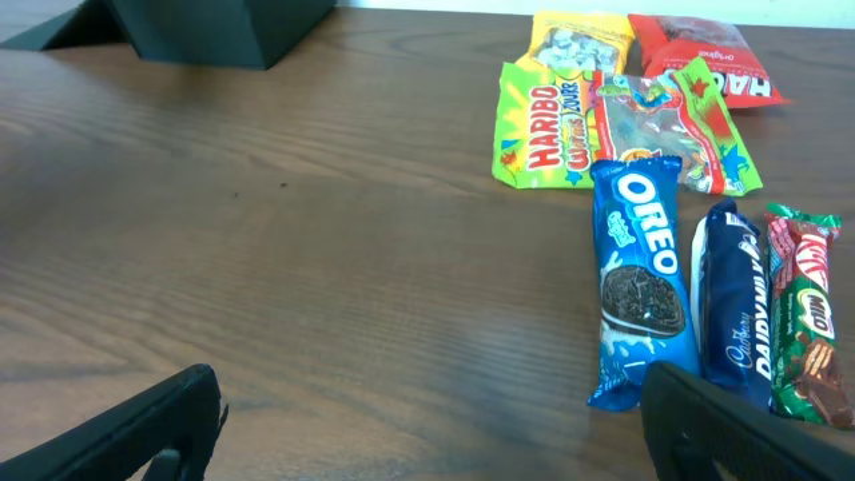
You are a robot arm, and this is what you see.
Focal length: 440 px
(1) Which of the gripper's sides, left or right, faces away from the Oreo pack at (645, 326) from the wrist camera's view?
Solution: Left
(2) To carry something from the Oreo pack over to the KitKat bar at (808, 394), which direction in the camera image does the arm travel, left or right?
Solution: Right
(3) Of the left or right border of the picture, which does the KitKat bar sit nearer to?
Solution: Right
